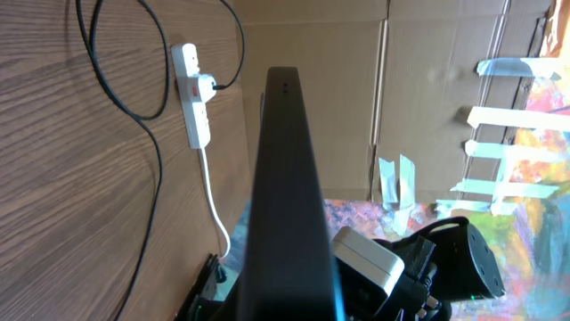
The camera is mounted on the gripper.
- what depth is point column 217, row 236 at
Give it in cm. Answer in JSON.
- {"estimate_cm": 77.7}
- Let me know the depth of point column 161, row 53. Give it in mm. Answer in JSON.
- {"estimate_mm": 502}
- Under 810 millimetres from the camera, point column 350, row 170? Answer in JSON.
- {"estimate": false}
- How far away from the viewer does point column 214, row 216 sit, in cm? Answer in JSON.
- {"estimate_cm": 74.3}
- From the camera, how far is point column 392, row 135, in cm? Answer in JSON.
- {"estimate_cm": 94.1}
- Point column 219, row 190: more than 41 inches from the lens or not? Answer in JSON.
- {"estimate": false}
